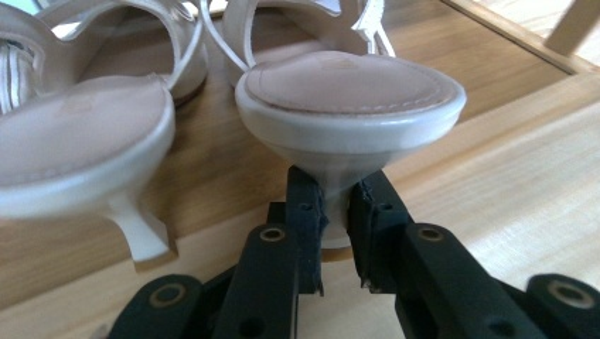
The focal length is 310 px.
I wonder if point (176, 44) is further away from the camera than point (92, 102).
A) Yes B) No
A) Yes
I want to know how far point (145, 171) is from the camera.
A) 1.2 cm B) 7.5 cm C) 4.1 cm D) 2.2 cm
B) 7.5 cm
Distance of point (19, 295) from the lens?
A) 1.9 cm B) 3.5 cm C) 6.5 cm D) 11.8 cm
D) 11.8 cm
